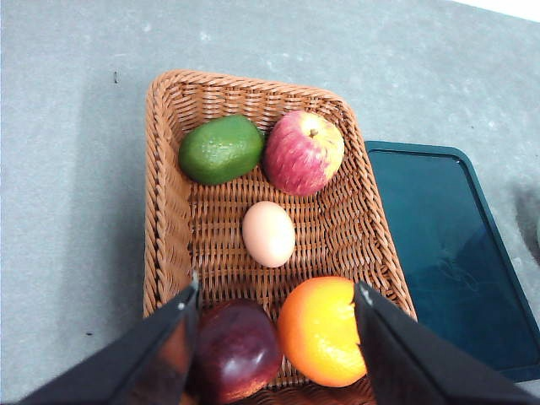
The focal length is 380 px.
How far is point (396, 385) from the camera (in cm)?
9.2
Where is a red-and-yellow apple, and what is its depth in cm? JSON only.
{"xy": [305, 149], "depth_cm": 32.4}
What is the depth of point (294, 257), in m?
0.351
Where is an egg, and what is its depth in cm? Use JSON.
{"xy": [267, 225], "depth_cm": 31.5}
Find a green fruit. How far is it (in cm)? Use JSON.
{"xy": [222, 149], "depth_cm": 31.8}
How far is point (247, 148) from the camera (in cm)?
33.1
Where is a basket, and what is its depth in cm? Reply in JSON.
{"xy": [194, 219], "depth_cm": 33.7}
